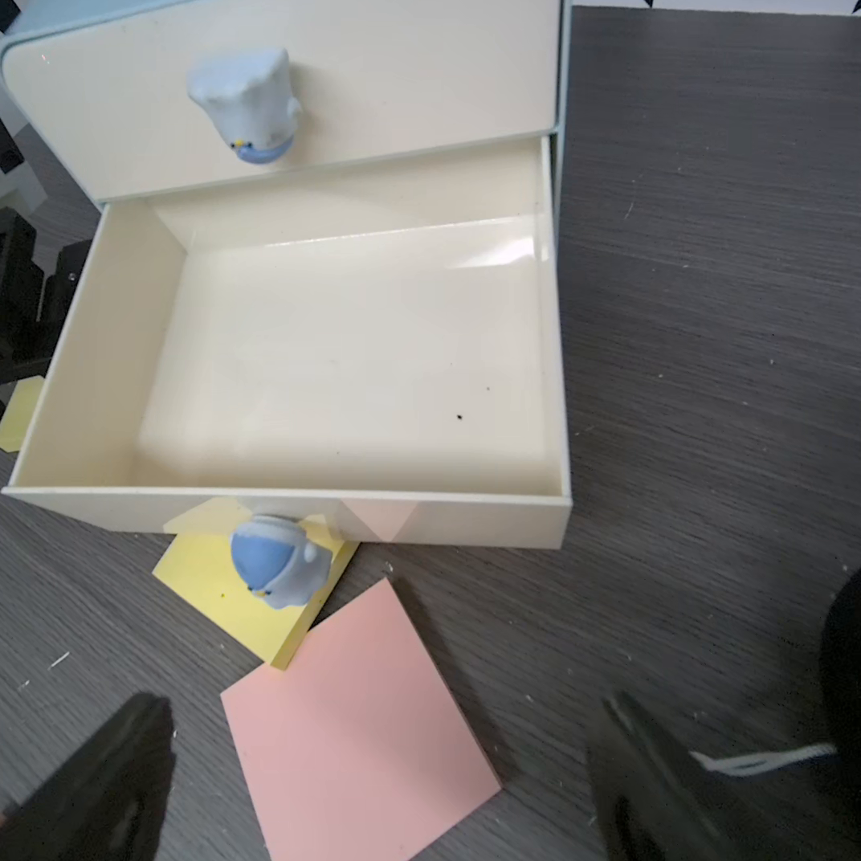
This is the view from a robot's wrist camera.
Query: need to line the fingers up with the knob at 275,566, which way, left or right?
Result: Looks like left.
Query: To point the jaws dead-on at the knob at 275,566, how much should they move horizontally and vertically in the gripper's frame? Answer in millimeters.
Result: Move the gripper 34 millimeters to the left and 20 millimeters down.
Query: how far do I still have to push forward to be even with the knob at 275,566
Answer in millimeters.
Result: 58 millimeters more.
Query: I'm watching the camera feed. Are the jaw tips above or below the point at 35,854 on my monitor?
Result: In the image, the jaw tips are above the point at 35,854.
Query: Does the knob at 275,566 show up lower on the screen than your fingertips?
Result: No.
